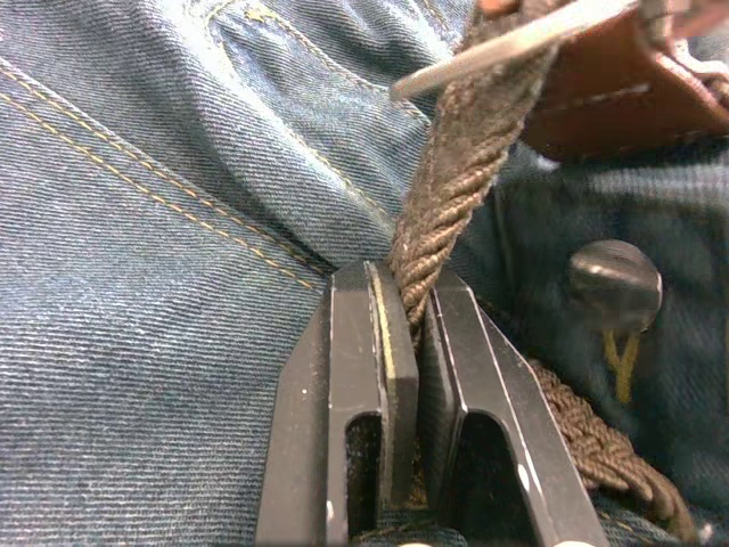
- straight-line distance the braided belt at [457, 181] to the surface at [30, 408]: 8.3 cm.
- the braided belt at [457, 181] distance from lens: 6.6 cm.
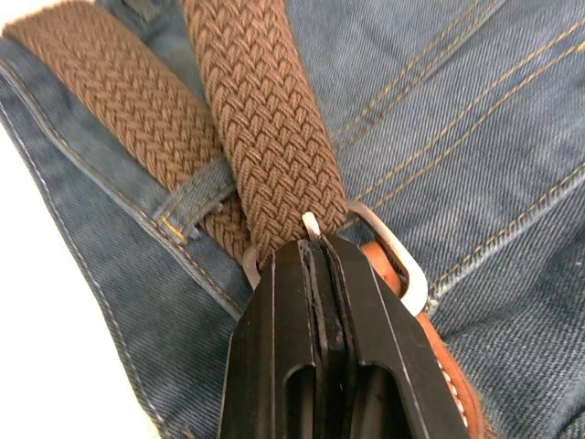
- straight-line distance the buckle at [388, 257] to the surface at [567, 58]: 9.0 cm.
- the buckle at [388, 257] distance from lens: 9.5 cm.
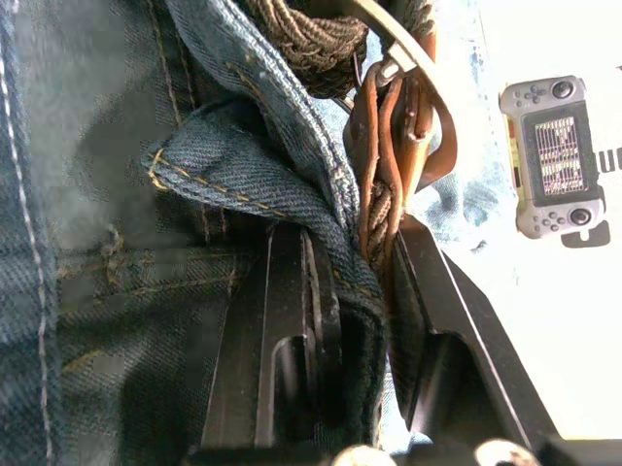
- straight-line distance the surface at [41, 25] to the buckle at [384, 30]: 6.6 cm.
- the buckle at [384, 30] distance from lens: 7.2 cm.
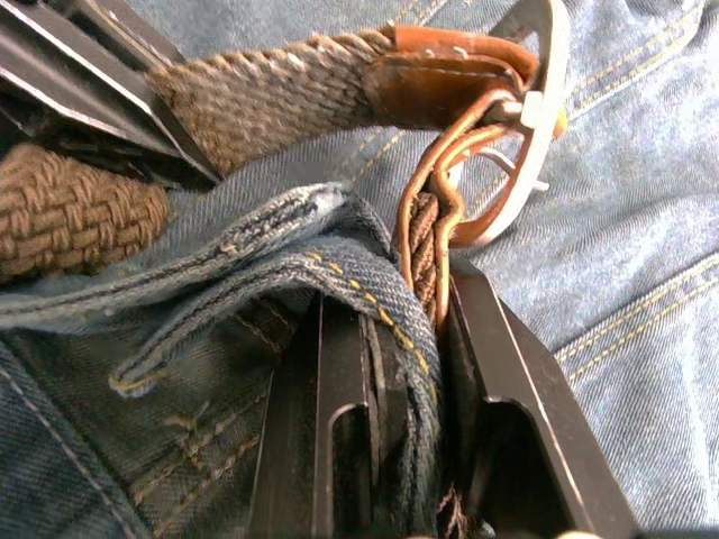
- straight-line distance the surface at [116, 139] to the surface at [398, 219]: 6.1 cm.
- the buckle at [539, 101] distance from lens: 7.1 cm.
